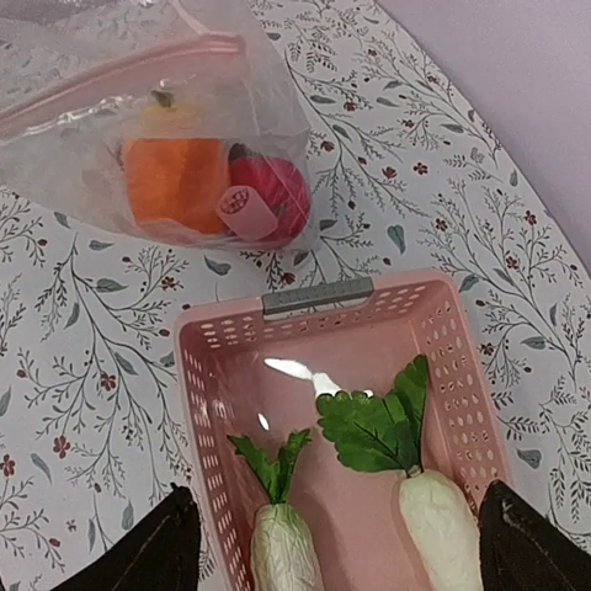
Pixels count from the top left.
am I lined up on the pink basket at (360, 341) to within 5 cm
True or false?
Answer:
False
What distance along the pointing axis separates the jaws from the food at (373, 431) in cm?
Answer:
18.4 cm
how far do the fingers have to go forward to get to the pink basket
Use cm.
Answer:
25.1 cm
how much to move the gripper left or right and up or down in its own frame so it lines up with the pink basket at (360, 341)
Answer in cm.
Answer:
Right by 2.3 cm, down by 10.7 cm
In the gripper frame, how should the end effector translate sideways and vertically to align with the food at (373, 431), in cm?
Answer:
Right by 3.2 cm, down by 15.2 cm
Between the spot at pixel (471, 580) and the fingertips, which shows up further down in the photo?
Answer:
The spot at pixel (471, 580)
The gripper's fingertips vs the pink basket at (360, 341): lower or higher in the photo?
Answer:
Lower
